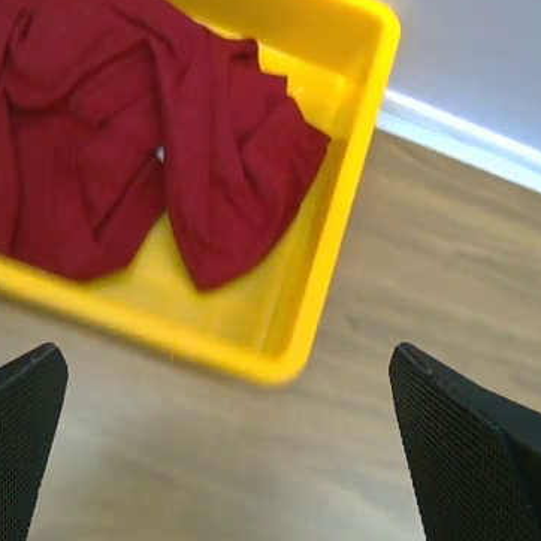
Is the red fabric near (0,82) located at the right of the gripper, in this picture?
No.
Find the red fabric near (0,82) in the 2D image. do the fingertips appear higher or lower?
Lower.
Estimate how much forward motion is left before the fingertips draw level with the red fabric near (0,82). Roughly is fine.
0.23 meters.
